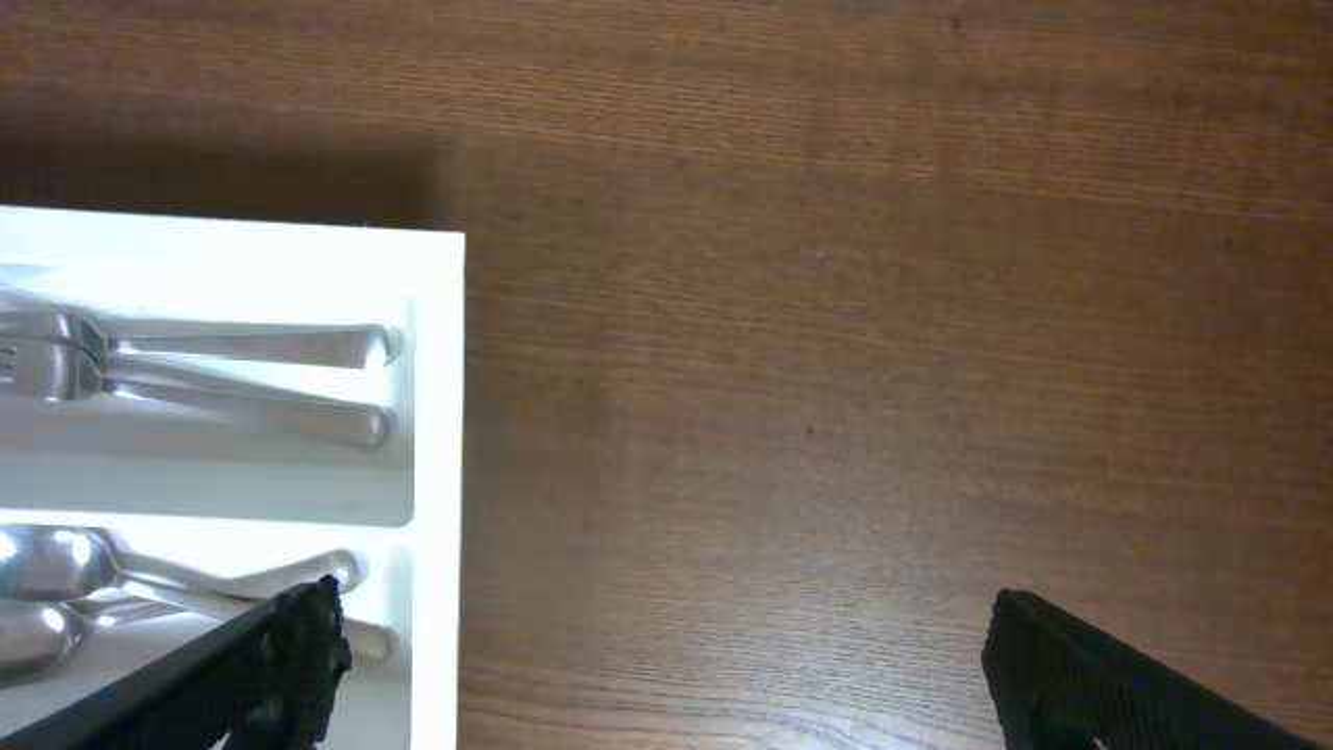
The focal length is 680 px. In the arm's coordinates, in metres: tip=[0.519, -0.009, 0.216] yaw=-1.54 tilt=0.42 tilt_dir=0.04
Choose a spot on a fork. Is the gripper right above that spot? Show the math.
Fork: pixel (48, 371)
Where the gripper would land: (662, 446)
Gap right in the picture ~ -0.271 m
Gap up in the picture ~ 0.031 m
Picture right, in the arm's axes = (cos(yaw), sin(yaw)) = (cos(-1.54), sin(-1.54)) = (0.031, -1.000)
Picture up, in the arm's axes = (-sin(yaw), cos(yaw)) = (1.000, 0.031)
Move = gap right * picture right + gap up * picture up = -0.271 * (0.031, -1.000) + 0.031 * (1.000, 0.031) = (0.023, 0.272) m
New position = tip + move = (0.519, -0.009) + (0.023, 0.272) = (0.542, 0.263) m
Distance to move = sqrt(0.023**2 + 0.272**2) = 0.273 m
Lined up (within 0.02 m)? 0.273 >= 0.02, so no
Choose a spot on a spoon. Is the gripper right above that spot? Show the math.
Spoon: pixel (44, 628)
Where the gripper would land: (662, 446)
Gap right in the picture ~ -0.278 m
Gap up in the picture ~ -0.084 m
Picture right, in the arm's axes = (cos(yaw), sin(yaw)) = (cos(-1.54), sin(-1.54)) = (0.031, -1.000)
Picture up, in the arm's axes = (-sin(yaw), cos(yaw)) = (1.000, 0.031)
Move = gap right * picture right + gap up * picture up = -0.278 * (0.031, -1.000) + (-0.084) * (1.000, 0.031) = (-0.093, 0.275) m
New position = tip + move = (0.519, -0.009) + (-0.093, 0.275) = (0.426, 0.266) m
Distance to move = sqrt((-0.093)**2 + 0.275**2) = 0.290 m
Lined up (within 0.02 m)? 0.290 >= 0.02, so no
